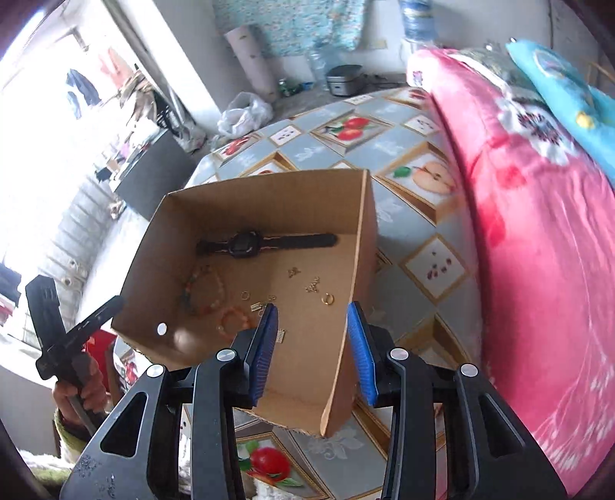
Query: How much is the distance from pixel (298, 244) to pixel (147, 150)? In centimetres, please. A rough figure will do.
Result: 150 cm
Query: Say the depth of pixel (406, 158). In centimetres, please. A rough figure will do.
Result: 34 cm
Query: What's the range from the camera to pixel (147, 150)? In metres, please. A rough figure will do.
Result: 1.14 m
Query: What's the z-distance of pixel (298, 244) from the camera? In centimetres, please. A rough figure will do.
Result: 32 cm
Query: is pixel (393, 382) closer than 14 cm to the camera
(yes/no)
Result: yes
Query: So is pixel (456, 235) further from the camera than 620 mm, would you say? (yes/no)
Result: no
